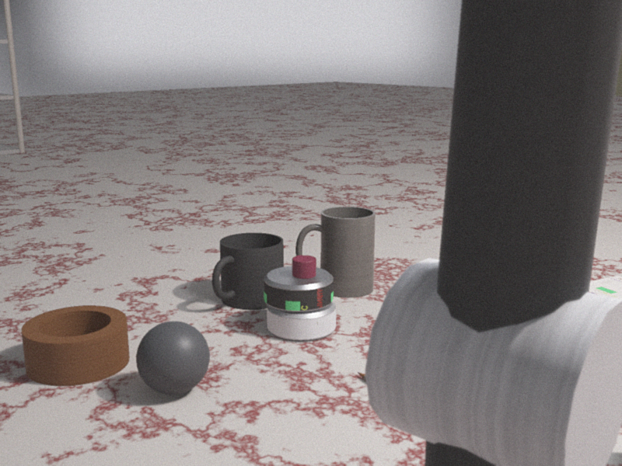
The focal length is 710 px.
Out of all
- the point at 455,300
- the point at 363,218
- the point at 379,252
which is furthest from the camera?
the point at 379,252

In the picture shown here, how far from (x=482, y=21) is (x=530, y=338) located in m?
0.132

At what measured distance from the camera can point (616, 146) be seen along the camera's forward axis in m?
2.486

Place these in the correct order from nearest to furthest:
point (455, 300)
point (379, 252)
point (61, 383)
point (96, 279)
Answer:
point (455, 300), point (61, 383), point (96, 279), point (379, 252)

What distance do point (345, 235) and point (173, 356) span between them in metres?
0.358

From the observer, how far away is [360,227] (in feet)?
3.168

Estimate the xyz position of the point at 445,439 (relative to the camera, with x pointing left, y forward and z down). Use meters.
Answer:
(-0.062, 0.324, 0.095)

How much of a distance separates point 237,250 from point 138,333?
16.4 centimetres

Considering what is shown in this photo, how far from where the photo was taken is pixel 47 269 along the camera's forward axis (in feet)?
3.644

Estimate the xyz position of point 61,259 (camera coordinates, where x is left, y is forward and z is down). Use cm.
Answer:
(41.2, 116.7, 4.3)

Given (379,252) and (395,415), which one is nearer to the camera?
(395,415)

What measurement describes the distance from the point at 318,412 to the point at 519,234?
433mm

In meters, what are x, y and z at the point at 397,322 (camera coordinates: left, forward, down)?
(-0.040, 0.327, 0.042)

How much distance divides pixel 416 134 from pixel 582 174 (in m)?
2.560

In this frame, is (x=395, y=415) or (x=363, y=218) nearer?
(x=395, y=415)

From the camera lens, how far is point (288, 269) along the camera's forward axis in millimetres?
884

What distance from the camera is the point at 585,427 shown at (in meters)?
0.293

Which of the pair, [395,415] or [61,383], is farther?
[61,383]

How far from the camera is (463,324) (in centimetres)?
31.0

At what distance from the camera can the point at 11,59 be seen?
2243mm

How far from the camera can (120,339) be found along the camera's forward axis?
0.761 metres

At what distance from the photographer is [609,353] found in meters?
0.302
